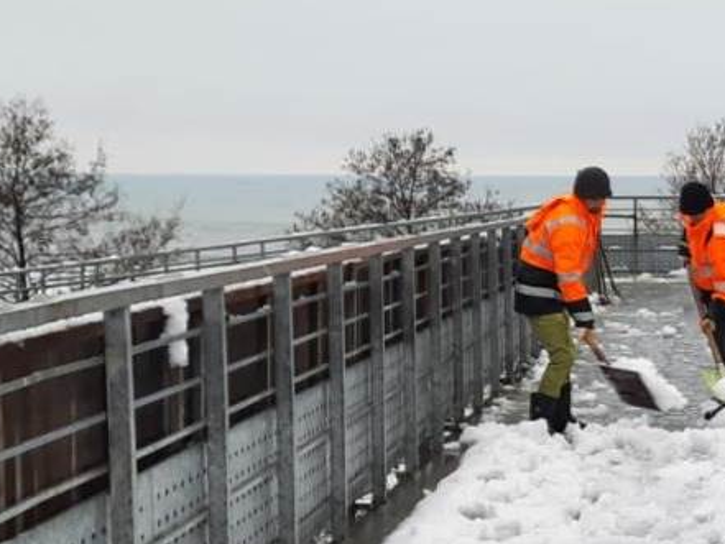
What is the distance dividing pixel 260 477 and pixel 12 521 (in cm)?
221

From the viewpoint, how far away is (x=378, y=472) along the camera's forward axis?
352 inches

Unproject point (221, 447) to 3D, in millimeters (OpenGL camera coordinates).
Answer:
(-492, -634, -6053)

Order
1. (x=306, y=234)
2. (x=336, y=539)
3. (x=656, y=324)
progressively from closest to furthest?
(x=336, y=539) → (x=306, y=234) → (x=656, y=324)

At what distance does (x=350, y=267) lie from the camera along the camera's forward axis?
8486 millimetres

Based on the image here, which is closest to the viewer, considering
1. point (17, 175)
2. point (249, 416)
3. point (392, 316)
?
point (249, 416)

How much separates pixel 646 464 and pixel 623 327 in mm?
9158

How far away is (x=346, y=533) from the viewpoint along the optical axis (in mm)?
8004

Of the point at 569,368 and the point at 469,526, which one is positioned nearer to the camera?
the point at 469,526

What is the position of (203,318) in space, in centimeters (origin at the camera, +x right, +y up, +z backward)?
(-54, -17, -595)

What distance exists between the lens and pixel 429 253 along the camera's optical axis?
10707 millimetres

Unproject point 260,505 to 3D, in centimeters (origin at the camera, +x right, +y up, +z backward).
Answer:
(-40, -95, -679)

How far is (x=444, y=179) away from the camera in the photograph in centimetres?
6581

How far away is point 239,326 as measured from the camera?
6.65 metres

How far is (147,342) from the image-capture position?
5.50 m

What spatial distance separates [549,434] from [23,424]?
21.1ft

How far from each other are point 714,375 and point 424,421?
254 centimetres

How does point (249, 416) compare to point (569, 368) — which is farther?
point (569, 368)

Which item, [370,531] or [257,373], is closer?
[257,373]

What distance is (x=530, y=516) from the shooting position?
8.09 meters

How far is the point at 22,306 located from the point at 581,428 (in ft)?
22.4

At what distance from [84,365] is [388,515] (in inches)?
152

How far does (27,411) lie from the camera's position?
471 centimetres
